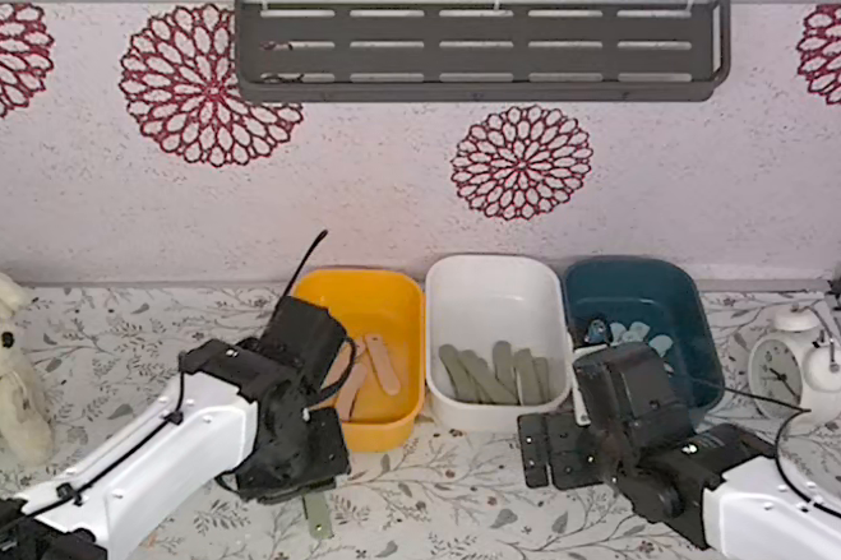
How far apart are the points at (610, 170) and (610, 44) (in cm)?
22.6
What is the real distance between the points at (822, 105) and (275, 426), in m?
0.79
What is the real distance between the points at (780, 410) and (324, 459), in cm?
56.3
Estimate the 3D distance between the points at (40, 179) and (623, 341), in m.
0.75
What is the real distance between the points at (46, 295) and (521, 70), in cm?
66.5
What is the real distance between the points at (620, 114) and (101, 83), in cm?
58.9
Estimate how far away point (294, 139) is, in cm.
111.3
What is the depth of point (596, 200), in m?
1.19
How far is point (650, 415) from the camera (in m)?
0.69
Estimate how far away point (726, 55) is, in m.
0.92
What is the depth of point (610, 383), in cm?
70.3
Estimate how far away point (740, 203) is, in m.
1.19
